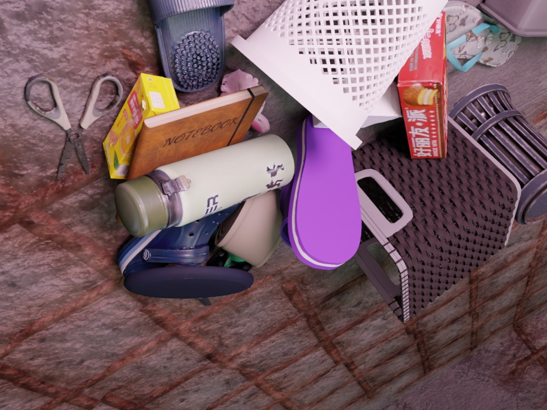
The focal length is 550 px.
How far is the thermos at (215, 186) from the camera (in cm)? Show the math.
Opposite edges: (118, 215), (291, 151)
Actual span across the view ≈ 23.1 cm
Span in pixels = √((291 - 118)² + (215 - 151)²) = 184 px
Depth = focal length × actual span / span in pixels = 550 × 23.1 / 184 = 69.0 cm
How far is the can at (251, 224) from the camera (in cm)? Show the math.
Opposite edges: (257, 195), (257, 267)
Actual span across the view ≈ 11.2 cm
Span in pixels = 267 - 195 = 72 px
Depth = focal length × actual span / span in pixels = 550 × 11.2 / 72 = 85.6 cm
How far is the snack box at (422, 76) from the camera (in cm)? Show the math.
Opposite edges: (442, 11), (442, 157)
Actual span across the view ≈ 21.7 cm
Span in pixels = 157 - 11 = 146 px
Depth = focal length × actual span / span in pixels = 550 × 21.7 / 146 = 81.7 cm
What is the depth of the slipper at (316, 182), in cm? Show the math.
Opposite edges: (312, 115), (312, 268)
Actual span across the view ≈ 22.1 cm
Span in pixels = 268 - 115 = 153 px
Depth = focal length × actual span / span in pixels = 550 × 22.1 / 153 = 79.4 cm
